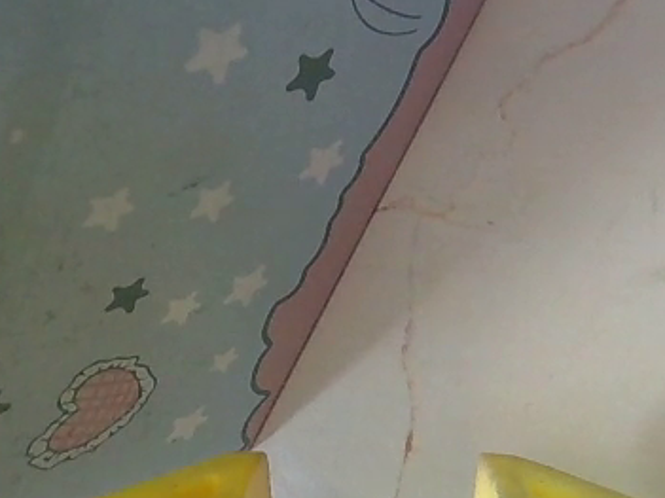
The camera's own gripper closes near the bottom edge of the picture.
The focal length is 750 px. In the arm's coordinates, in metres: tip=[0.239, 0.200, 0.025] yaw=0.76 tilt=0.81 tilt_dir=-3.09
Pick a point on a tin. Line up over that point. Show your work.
Tin: at (101, 110)
Going straight down, the gripper lands at: (439, 462)
Offset right in the picture ≈ -0.005 m
Offset up in the picture ≈ 0.044 m
Picture right, in the arm's axes = (cos(yaw), sin(yaw)) = (cos(0.76), sin(0.76)) = (0.725, 0.689)
Picture up, in the arm's axes = (-sin(yaw), cos(yaw)) = (-0.689, 0.725)
Move = offset right × picture right + offset up × picture up = -0.005 × (0.725, 0.689) + 0.044 × (-0.689, 0.725) = (-0.034, 0.028) m
Target = tip + move = (0.239, 0.200) + (-0.034, 0.028) = (0.205, 0.228) m
Distance to move = √((-0.034)² + 0.028²) = 0.044 m
Lined up before moving (within 0.02 m)? 0.044 ≥ 0.02, so no
